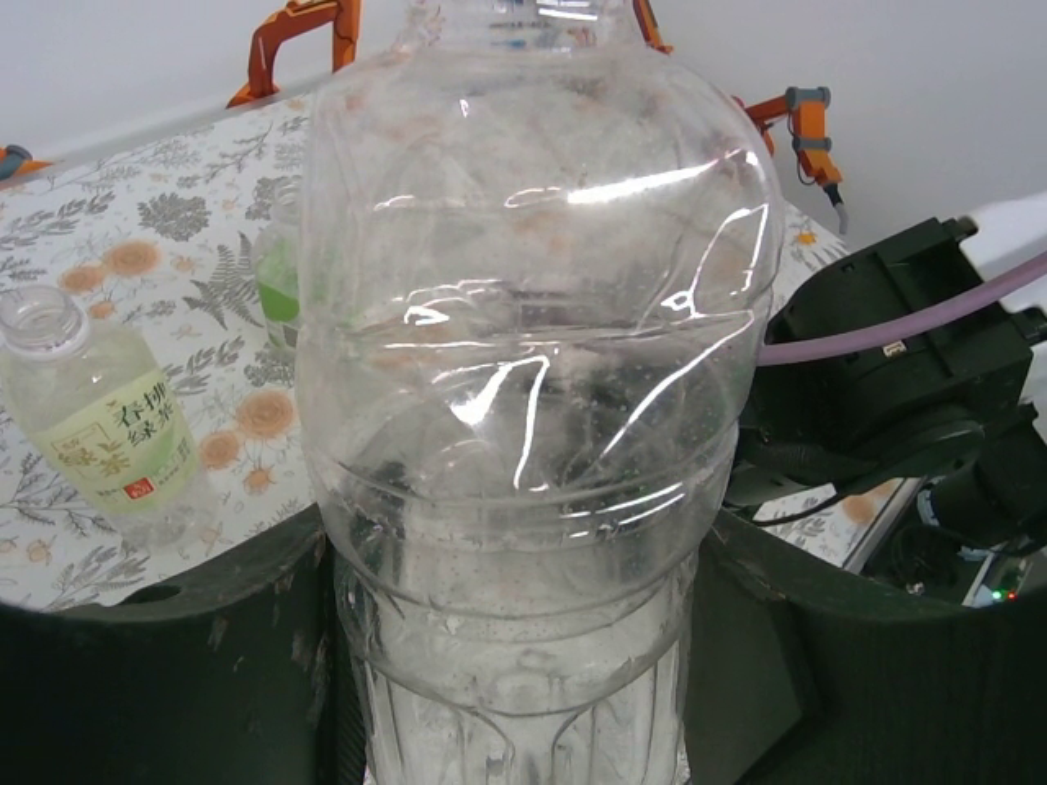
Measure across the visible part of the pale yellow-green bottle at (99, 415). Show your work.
Real span ≈ 6.4 cm
Edge pixels: (45, 459), (159, 368)
Span in pixels = √((159 − 45)² + (459 − 368)²) = 146 px
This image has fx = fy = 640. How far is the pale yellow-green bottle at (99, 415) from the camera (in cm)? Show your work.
Distance from the camera = focal length × real span / span in pixels = 640 × 6.4 / 146 = 28.1 cm
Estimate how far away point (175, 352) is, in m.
0.495
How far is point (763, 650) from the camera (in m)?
0.076
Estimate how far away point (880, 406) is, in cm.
23.1
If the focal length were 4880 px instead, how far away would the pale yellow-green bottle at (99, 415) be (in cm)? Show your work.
Distance from the camera = focal length × real span / span in pixels = 4880 × 6.4 / 146 = 213.9 cm
